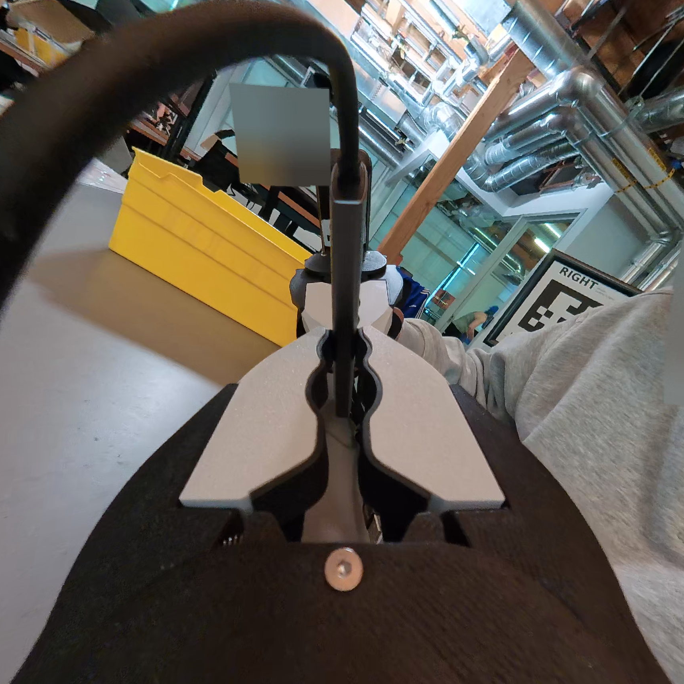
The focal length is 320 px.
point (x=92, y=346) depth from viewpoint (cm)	21
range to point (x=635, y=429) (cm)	26
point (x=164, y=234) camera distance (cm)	34
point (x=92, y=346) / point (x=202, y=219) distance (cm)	18
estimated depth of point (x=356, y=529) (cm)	21
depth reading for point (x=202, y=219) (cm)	33
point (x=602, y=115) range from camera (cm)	207
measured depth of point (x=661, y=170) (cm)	217
